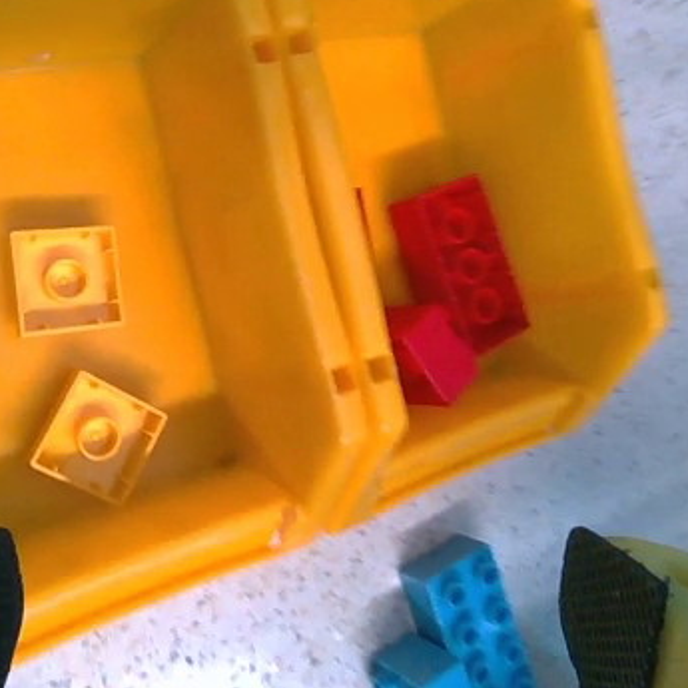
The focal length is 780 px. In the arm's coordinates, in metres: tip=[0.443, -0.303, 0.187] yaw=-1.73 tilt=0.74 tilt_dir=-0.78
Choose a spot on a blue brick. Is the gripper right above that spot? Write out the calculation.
Blue brick: pixel (421, 679)
Where the gripper would land: (51, 452)
Gap right in the picture ≈ 0.125 m
Gap up in the picture ≈ -0.081 m
Picture right, in the arm's axes = (cos(yaw), sin(yaw)) = (cos(-1.73), sin(-1.73)) = (-0.159, -0.987)
Picture up, in the arm's axes = (-sin(yaw), cos(yaw)) = (0.987, -0.159)
Move = gap right * picture right + gap up * picture up = 0.125 * (-0.159, -0.987) + (-0.081) * (0.987, -0.159) = (-0.100, -0.110) m
Goal = tip + move = (0.443, -0.303) + (-0.100, -0.110) = (0.343, -0.413) m
Length of the move = sqrt((-0.100)^2 + (-0.110)^2) = 0.149 m
Lined up (within 0.02 m)? 0.149 >= 0.02, so no
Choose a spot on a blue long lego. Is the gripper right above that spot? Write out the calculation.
Blue long lego: pixel (455, 597)
Where the gripper would land: (51, 452)
Gap right in the picture ≈ 0.145 m
Gap up in the picture ≈ -0.058 m
Picture right, in the arm's axes = (cos(yaw), sin(yaw)) = (cos(-1.73), sin(-1.73)) = (-0.159, -0.987)
Picture up, in the arm's axes = (-sin(yaw), cos(yaw)) = (0.987, -0.159)
Move = gap right * picture right + gap up * picture up = 0.145 * (-0.159, -0.987) + (-0.058) * (0.987, -0.159) = (-0.080, -0.134) m
Goal = tip + move = (0.443, -0.303) + (-0.080, -0.134) = (0.363, -0.437) m
Length of the move = sqrt((-0.080)^2 + (-0.134)^2) = 0.156 m
Lined up (within 0.02 m)? 0.156 >= 0.02, so no
